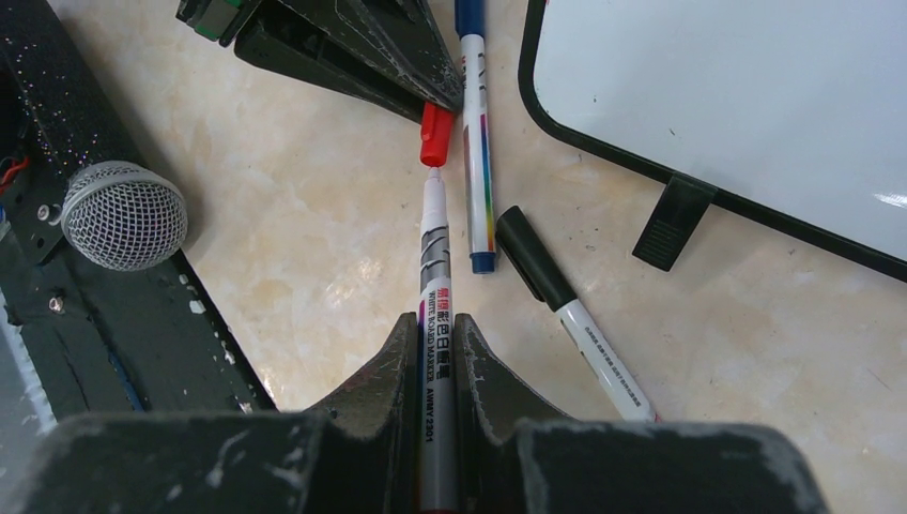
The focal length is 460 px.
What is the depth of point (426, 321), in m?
0.126
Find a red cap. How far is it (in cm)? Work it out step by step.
Location: (435, 117)
Edges: (429, 165), (440, 107)
Apparent size = √((440 - 429)² + (165 - 107)²) = 59 px
Physical size ≈ 2.4 cm
Depth = focal length · physical size / apparent size = 460 · 2.4 / 59 = 18.7 cm
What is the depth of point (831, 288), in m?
0.147
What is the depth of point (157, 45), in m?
0.277
